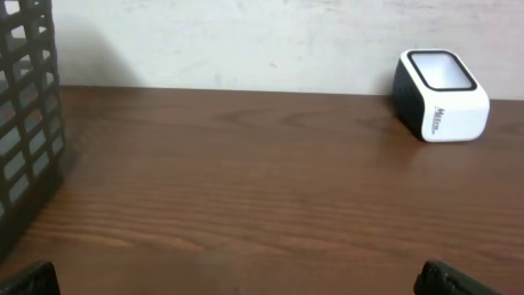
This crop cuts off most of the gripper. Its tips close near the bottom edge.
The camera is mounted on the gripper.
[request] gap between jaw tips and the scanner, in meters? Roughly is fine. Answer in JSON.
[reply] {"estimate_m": 0.45}
